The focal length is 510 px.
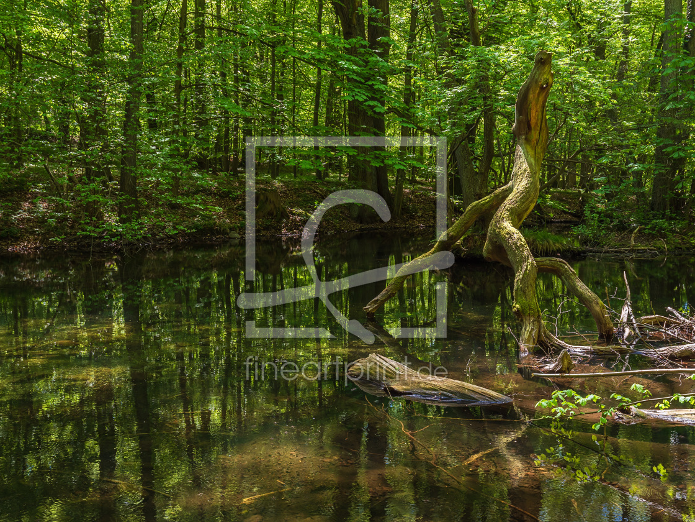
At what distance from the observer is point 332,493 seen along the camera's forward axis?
340 cm

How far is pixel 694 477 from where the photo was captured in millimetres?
3561

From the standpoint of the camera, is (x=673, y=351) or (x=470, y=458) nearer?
(x=470, y=458)

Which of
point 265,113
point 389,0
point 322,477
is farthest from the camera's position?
point 389,0

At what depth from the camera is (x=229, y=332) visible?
762cm

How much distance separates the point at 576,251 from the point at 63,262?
15.1 m

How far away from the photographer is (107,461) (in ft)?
12.6

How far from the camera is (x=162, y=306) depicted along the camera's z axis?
9.29 meters

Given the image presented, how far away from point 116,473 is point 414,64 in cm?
1247

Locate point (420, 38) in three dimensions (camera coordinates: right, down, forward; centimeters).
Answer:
(318, -971, 2217)

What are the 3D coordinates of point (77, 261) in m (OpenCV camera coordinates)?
(-7.70, 0.03, 14.48)

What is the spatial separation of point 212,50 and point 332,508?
13.1 m

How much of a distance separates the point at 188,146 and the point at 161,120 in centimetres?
124

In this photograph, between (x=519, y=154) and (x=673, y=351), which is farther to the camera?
(x=519, y=154)

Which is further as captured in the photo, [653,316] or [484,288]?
[484,288]

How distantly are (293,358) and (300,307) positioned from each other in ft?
10.3

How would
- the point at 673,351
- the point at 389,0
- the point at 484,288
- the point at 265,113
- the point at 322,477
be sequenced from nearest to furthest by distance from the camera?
the point at 322,477, the point at 673,351, the point at 484,288, the point at 265,113, the point at 389,0

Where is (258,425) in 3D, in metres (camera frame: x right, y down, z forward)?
(-0.79, 1.46, 4.49)

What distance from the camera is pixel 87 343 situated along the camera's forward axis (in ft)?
22.8

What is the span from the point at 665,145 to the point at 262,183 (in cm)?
1636

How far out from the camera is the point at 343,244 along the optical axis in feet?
63.7

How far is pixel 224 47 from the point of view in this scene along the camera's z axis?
44.4ft

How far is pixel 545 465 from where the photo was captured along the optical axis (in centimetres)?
374
